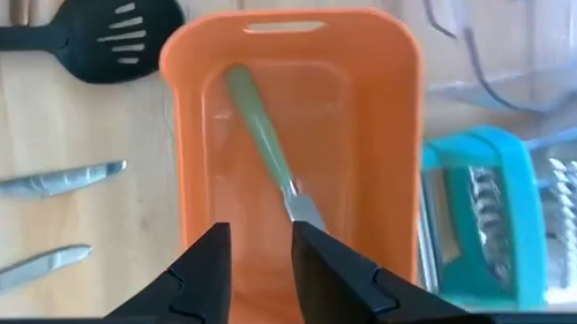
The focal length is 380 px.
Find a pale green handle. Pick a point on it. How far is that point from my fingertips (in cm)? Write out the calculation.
Where the fingertips would meet: pixel (269, 242), depth ≈ 10.9 cm
Pale green handle: pixel (242, 88), depth ≈ 27.1 cm
Forward = object depth - fingertip depth = 27.1 - 10.9 = 16.2 cm
Right of the fingertips ≈ -0.3 cm
Down from the fingertips ≈ -8.3 cm
Distance = √(forward² + right² + down²) = √(16.2² + (-0.3)² + (-8.3)²) = 18.2 cm
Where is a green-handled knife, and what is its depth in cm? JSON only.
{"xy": [32, 268], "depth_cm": 30.5}
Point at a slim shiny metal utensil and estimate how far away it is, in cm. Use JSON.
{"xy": [45, 185], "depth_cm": 29.5}
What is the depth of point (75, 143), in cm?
29.1
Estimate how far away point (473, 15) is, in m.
0.274
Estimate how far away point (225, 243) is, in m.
0.090
